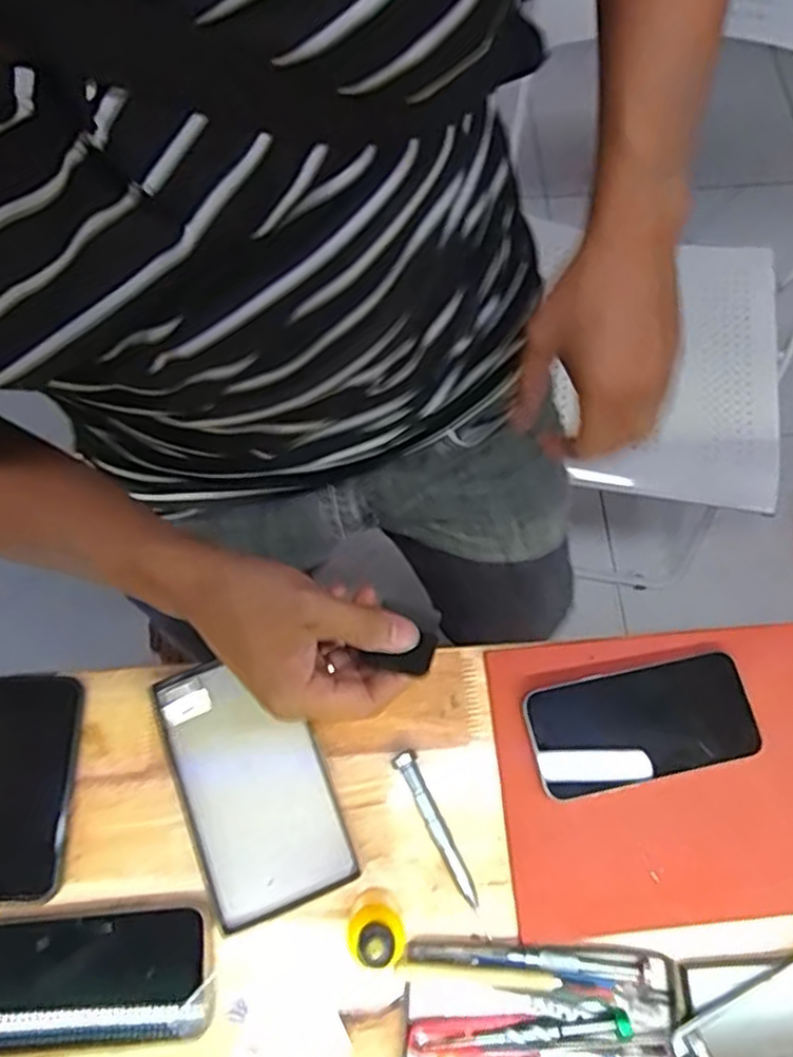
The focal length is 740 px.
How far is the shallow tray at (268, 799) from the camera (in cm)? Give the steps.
Edge pixels: (209, 665), (290, 910)
Physical size across the line of sight ~ 18.1 cm
Size in the image = sqrt((290 - 209)**2 + (910 - 665)**2) = 258 px
Distance from the camera = focal length * physical size / size in the image = 740 * 18.1 / 258 = 51.9 cm
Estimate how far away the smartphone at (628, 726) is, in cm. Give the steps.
Edge pixels: (533, 750), (748, 699)
Physical size across the line of sight ~ 15.9 cm
Size in the image = sqrt((748 - 533)**2 + (750 - 699)**2) = 221 px
Distance from the camera = focal length * physical size / size in the image = 740 * 15.9 / 221 = 53.2 cm
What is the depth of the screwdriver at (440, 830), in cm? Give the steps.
Edge pixels: (398, 752), (478, 907)
Physical size across the line of sight ~ 11.9 cm
Size in the image = sqrt((478 - 398)**2 + (907 - 752)**2) = 174 px
Distance from the camera = focal length * physical size / size in the image = 740 * 11.9 / 174 = 50.6 cm
